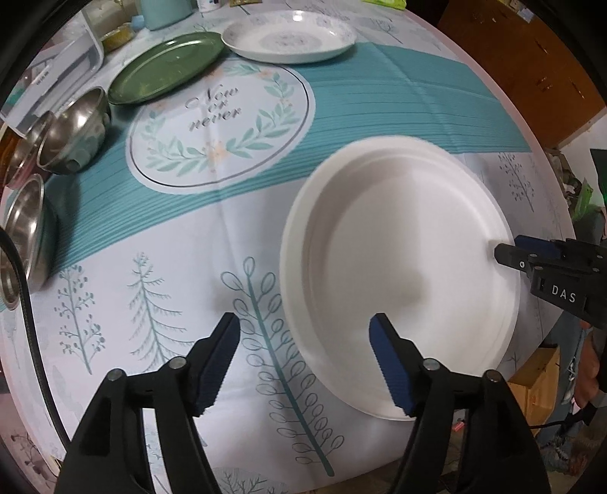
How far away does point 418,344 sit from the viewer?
0.15 metres

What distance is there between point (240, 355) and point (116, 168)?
0.21 meters

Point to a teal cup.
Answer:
(166, 13)

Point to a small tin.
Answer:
(117, 36)

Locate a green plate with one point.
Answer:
[166,66]

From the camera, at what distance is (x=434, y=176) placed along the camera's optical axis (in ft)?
0.58

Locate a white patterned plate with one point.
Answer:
[290, 36]

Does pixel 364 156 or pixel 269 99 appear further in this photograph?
pixel 269 99

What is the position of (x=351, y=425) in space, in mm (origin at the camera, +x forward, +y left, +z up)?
(140, -37, -125)

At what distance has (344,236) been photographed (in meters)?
0.16

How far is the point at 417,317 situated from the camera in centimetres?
15.8

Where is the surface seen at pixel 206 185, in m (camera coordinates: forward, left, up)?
(0.167, 0.075, 0.057)

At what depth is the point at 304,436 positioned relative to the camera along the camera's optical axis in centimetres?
13.6

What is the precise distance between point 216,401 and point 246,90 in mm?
282

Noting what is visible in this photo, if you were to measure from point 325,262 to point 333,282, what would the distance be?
0.048 feet

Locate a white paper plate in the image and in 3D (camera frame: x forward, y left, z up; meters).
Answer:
[398,274], at (0.163, -0.072, -0.012)

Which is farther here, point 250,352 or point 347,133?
point 347,133

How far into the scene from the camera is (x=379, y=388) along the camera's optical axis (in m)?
0.14

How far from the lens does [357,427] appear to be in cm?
14.0

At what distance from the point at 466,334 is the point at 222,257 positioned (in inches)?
8.12

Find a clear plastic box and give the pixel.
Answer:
(64,64)

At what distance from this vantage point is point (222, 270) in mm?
156
